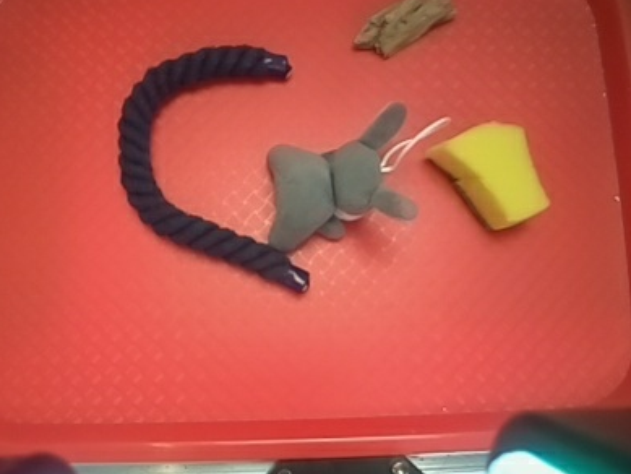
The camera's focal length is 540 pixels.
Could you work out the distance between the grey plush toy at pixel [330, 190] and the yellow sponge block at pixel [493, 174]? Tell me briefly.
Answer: Close to 86 mm.
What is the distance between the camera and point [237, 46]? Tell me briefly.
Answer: Point [237, 46] sits about 314 mm away.
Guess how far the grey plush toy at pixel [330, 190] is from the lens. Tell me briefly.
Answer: Somewhere near 278 mm.
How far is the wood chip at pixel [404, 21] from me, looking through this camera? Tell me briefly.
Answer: Looks like 324 mm.
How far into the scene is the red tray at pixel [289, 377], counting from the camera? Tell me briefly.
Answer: I'd say 286 mm.
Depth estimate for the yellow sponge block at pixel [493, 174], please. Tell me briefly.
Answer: The yellow sponge block at pixel [493, 174] sits about 286 mm away.
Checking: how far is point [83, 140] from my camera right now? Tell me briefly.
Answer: I'd estimate 308 mm.
